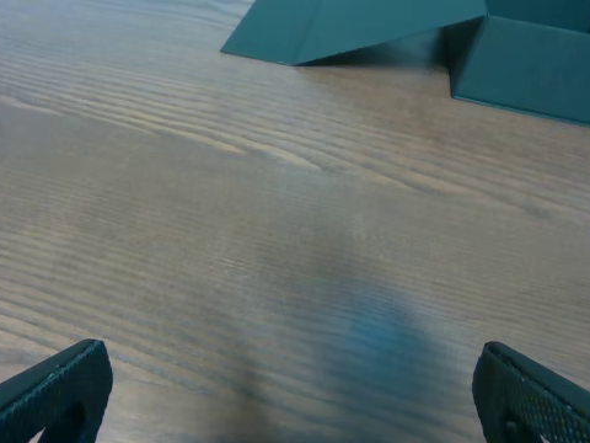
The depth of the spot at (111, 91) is 35.1 centimeters.
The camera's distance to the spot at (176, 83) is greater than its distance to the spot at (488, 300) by 11.9 centimeters.
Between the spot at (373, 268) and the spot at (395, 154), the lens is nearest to the spot at (373, 268).
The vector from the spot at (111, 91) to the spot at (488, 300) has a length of 34.4 centimeters.
